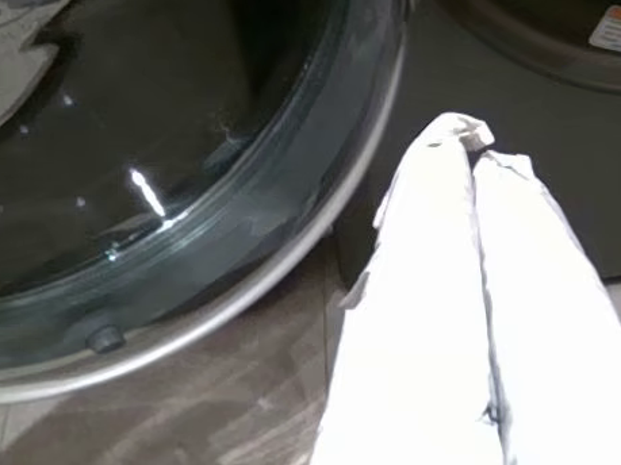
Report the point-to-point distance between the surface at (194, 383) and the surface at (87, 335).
46.2 cm.
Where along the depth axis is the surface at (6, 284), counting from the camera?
50.9 cm.
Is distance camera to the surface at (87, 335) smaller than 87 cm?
Yes.
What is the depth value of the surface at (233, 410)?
91.2 cm.
